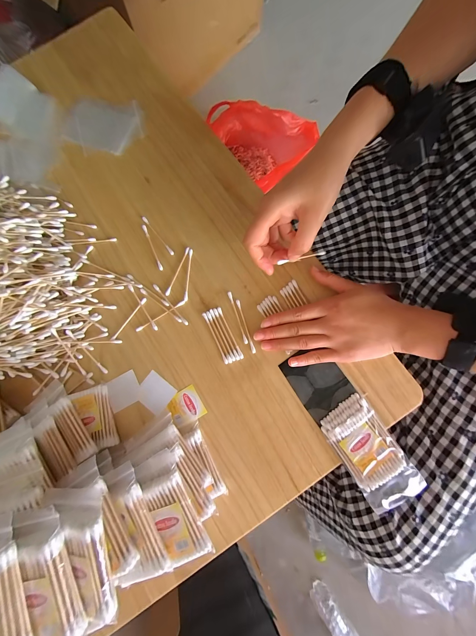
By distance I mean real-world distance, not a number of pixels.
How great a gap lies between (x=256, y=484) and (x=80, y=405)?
227 millimetres

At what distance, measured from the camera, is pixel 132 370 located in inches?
12.13

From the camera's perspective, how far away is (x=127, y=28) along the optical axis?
431mm

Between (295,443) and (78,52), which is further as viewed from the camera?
(78,52)

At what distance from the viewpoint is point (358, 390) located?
29.1cm

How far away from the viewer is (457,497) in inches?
10.54

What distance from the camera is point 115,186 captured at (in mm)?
362

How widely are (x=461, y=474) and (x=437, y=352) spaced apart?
14.2 centimetres

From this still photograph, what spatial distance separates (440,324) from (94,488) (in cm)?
35.7

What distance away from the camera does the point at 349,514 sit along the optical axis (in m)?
0.318

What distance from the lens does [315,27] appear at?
1.195 metres

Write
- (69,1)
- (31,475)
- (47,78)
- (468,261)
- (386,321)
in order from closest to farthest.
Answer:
1. (31,475)
2. (386,321)
3. (468,261)
4. (47,78)
5. (69,1)

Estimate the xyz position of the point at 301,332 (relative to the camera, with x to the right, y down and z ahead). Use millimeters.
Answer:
(75, 17, 288)

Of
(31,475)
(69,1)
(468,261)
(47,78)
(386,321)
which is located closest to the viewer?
(31,475)

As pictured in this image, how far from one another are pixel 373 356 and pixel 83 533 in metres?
0.315

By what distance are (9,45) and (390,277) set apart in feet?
4.915

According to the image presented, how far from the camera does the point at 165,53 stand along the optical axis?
1.002 meters

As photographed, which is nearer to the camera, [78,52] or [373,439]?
[373,439]

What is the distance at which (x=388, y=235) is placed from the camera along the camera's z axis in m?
0.316

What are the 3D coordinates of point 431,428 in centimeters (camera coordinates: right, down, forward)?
(23.4, 13.4, 29.3)

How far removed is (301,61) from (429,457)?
1780 millimetres

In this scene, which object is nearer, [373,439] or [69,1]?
[373,439]

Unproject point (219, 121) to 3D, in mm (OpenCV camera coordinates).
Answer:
(-58, -621, 768)
